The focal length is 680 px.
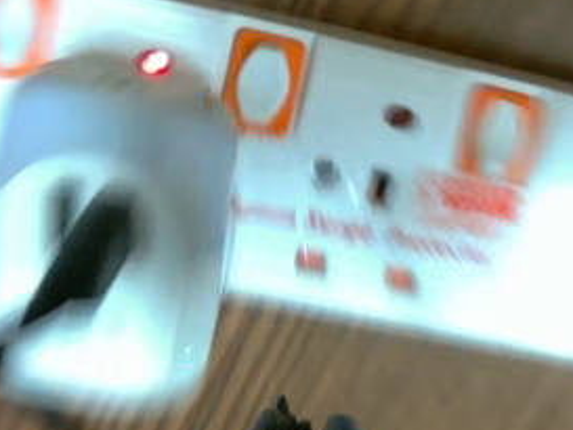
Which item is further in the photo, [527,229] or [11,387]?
[11,387]

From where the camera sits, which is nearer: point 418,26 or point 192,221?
point 192,221

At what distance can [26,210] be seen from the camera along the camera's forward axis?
0.128 meters

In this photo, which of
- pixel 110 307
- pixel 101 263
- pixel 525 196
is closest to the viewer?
pixel 101 263

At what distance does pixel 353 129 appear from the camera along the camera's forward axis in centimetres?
15.1

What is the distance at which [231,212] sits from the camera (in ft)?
0.527

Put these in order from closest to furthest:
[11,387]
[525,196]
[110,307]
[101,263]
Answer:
[101,263] < [110,307] < [525,196] < [11,387]

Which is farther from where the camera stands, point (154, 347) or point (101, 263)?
point (154, 347)

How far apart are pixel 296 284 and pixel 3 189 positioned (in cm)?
7.1

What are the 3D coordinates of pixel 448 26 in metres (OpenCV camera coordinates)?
(0.040, -0.046, 0.164)

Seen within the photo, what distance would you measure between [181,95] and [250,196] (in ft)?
0.119

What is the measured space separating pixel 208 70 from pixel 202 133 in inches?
1.14

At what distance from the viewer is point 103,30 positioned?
5.77 inches

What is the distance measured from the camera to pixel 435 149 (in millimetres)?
152

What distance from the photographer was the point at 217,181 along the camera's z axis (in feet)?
0.416

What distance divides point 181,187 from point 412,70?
0.060m

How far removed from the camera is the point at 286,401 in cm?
21.4

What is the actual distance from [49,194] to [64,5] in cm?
4.7

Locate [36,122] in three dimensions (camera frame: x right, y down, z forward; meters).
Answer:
(-0.044, -0.016, 0.121)

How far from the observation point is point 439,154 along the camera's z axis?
0.152 meters

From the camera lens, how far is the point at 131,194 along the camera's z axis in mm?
121

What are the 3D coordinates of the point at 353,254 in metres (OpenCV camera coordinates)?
(0.016, 0.009, 0.163)
